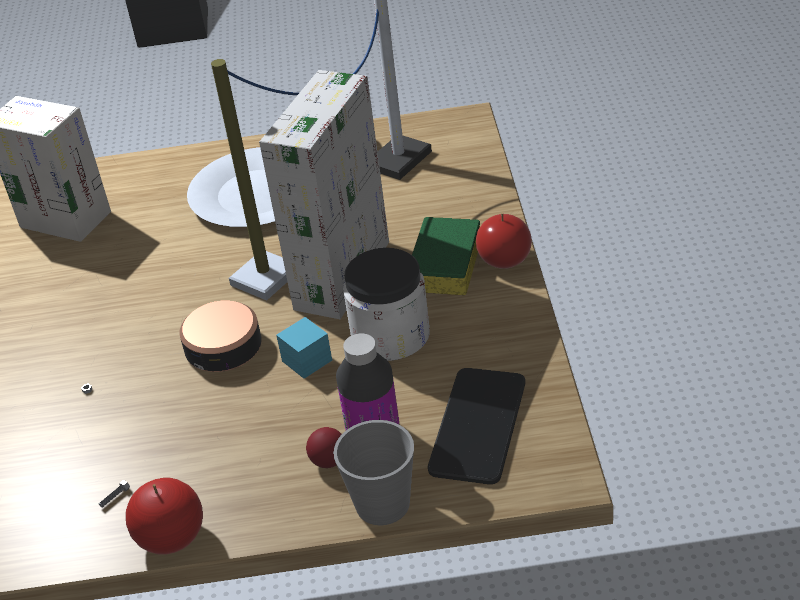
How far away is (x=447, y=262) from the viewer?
139.9cm

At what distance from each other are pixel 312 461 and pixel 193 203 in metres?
0.483

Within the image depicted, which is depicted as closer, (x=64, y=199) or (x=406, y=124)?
(x=64, y=199)

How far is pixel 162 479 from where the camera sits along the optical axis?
1.154 metres

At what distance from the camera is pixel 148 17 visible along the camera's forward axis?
11.109 feet

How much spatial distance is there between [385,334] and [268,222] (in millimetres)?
292

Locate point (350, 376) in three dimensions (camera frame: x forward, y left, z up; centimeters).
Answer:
(117.8, 4.7, -7.2)

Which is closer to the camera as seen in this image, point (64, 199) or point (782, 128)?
point (64, 199)

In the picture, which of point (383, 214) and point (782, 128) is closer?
point (383, 214)

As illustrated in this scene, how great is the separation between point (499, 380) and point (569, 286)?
125.0 cm

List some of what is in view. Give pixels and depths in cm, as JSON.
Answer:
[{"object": "bolt", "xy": [117, 491], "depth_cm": 122.0}, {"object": "box", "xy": [325, 188], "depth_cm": 129.3}]

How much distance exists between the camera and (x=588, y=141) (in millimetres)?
2886

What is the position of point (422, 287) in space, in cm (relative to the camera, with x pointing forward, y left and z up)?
(130.2, -2.3, 1.3)

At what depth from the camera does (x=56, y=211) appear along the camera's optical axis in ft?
5.025

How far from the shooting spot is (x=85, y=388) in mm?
1345

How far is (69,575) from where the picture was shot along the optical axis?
45.50 inches

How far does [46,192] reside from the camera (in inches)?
59.70

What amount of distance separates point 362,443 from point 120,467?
260 millimetres
